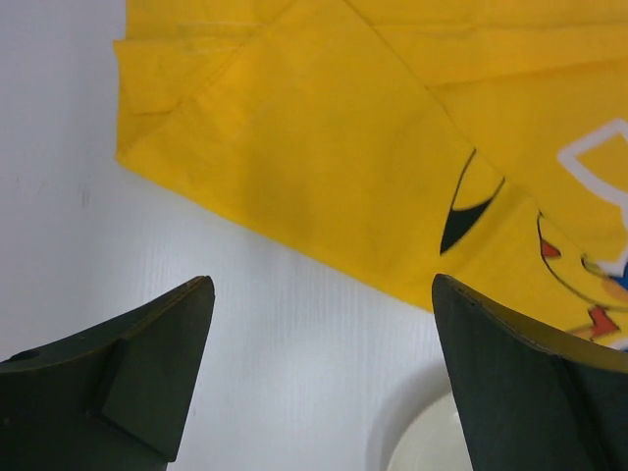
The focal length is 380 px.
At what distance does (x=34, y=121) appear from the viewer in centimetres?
30.2

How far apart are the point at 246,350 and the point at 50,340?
0.535 feet

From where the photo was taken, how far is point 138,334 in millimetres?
91

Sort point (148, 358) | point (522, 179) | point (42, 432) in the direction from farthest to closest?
point (522, 179) > point (148, 358) > point (42, 432)

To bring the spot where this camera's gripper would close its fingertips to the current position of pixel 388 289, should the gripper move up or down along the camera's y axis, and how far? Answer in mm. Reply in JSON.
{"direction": "down", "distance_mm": 24}

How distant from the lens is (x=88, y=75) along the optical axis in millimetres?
299

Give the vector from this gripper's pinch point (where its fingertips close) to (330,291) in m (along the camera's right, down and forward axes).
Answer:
(0.008, 0.025, 0.157)

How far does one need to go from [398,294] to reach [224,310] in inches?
5.53

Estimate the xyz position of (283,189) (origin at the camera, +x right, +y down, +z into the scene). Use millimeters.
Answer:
(-28, -36, 302)

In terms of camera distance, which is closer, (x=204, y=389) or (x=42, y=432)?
(x=42, y=432)

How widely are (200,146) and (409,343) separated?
22.7 cm

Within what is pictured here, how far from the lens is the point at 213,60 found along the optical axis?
0.295 m

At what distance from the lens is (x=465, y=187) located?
299 millimetres

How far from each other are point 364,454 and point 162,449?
0.843ft

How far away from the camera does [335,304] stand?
30.7 cm

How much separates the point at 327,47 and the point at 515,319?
26.1 cm

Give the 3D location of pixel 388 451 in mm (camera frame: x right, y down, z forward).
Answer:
(56, 176, 310)

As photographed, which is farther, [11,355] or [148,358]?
[11,355]

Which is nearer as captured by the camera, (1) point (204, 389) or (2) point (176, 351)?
(2) point (176, 351)

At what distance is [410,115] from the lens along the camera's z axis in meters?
0.296

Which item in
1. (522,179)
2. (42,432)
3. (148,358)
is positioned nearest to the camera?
(42,432)

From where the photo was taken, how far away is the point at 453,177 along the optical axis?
0.299 meters

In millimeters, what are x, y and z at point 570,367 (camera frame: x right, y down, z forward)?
(44, 23, 66)

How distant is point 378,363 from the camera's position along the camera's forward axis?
1.010 feet

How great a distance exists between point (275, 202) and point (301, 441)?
0.197 meters

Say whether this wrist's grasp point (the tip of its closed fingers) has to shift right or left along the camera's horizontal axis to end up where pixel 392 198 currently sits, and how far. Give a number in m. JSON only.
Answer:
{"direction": "right", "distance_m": 0.056}

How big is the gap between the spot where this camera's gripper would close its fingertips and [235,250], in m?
0.170
